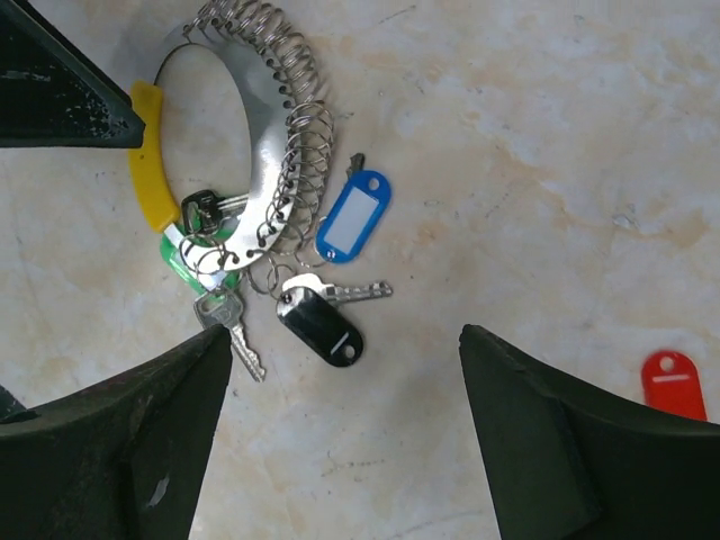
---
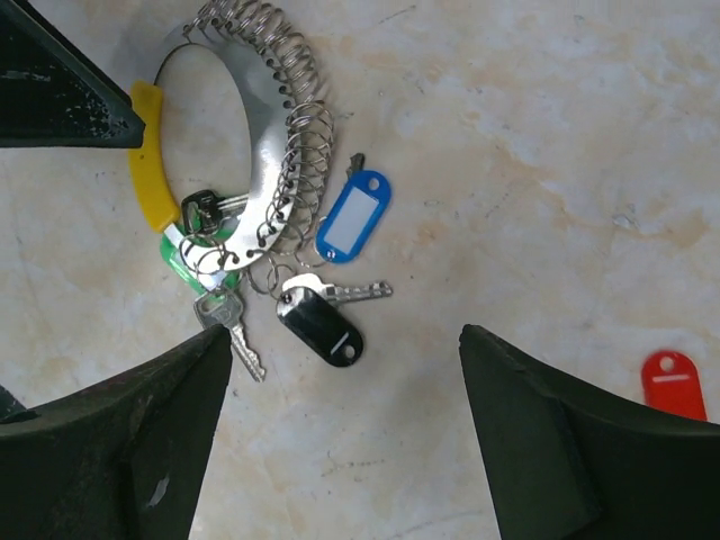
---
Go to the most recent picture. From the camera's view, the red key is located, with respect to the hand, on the right.
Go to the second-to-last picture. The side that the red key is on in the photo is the right.
